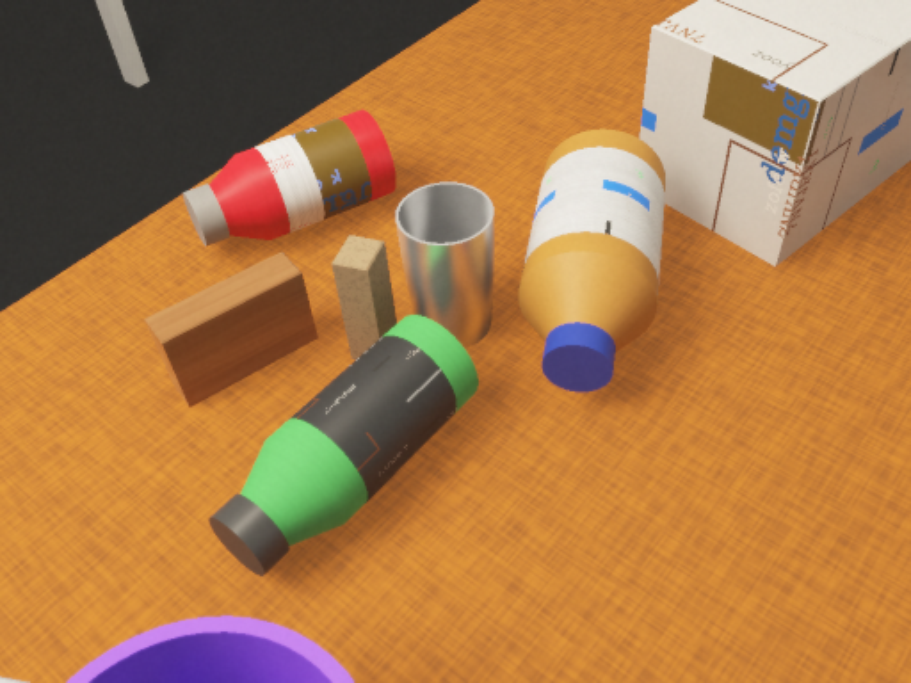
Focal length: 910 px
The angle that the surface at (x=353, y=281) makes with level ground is 90 degrees.
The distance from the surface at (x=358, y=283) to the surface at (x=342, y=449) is 80 mm.
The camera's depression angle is 47 degrees.
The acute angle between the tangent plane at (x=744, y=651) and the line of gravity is 90 degrees.
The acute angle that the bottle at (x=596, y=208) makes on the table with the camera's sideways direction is 79 degrees.
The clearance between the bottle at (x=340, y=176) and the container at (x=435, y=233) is 72 mm.
